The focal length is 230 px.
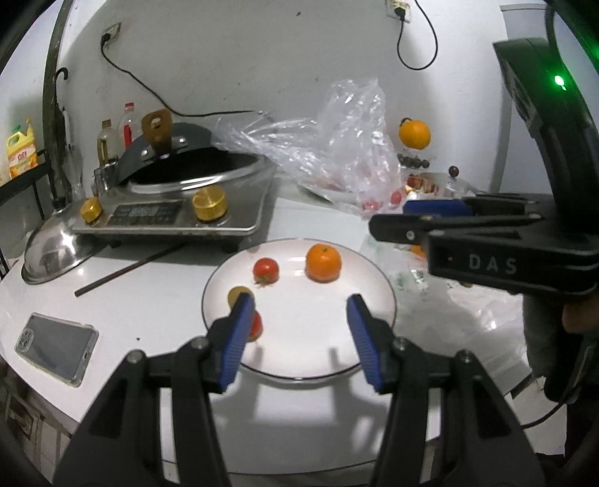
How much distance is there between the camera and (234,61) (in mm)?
497

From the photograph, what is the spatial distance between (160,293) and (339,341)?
0.204 m

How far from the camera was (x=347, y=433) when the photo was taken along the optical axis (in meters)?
0.116

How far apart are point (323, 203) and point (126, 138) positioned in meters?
0.582

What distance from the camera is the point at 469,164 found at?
27.72 inches

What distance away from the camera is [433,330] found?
0.616 feet

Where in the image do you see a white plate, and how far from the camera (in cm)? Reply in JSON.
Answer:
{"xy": [299, 356], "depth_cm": 17.1}

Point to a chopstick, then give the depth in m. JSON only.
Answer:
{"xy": [127, 269], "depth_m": 0.256}

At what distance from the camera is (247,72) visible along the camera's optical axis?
522 mm

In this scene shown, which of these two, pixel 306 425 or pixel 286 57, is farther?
pixel 286 57

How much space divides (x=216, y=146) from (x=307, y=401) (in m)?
0.450

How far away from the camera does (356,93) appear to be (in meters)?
0.351

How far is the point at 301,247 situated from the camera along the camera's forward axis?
273mm

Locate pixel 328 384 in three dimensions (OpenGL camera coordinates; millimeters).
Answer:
(24, -111, -153)

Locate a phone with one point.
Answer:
(55, 348)

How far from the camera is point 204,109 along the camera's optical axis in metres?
0.564

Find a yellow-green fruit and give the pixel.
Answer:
[235, 293]

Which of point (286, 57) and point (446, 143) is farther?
point (446, 143)

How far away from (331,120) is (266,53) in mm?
404

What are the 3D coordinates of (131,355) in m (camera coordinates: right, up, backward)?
(-0.064, -0.044, -0.063)

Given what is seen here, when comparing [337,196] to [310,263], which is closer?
[310,263]

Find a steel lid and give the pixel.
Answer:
(52, 251)

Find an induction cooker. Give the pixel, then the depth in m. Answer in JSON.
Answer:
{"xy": [176, 210], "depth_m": 0.258}
